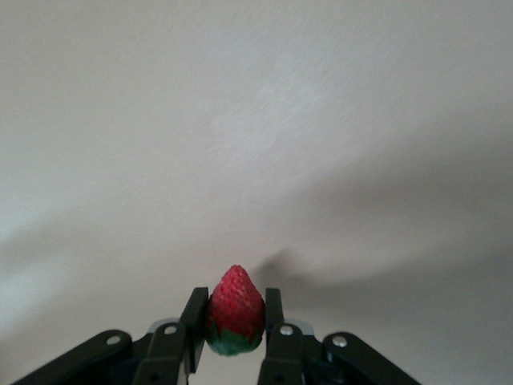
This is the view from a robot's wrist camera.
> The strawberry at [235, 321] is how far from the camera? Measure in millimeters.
133 mm
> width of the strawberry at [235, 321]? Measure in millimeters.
26 mm
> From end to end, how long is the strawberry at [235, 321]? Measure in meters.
0.04 m
